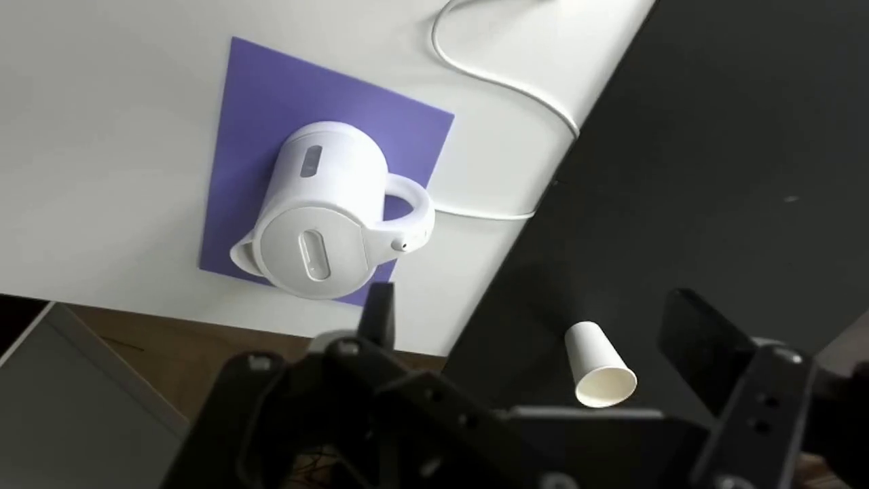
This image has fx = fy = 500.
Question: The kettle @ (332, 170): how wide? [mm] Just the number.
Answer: 155

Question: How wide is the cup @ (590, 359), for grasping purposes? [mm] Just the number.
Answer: 76

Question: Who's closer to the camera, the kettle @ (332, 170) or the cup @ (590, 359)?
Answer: kettle

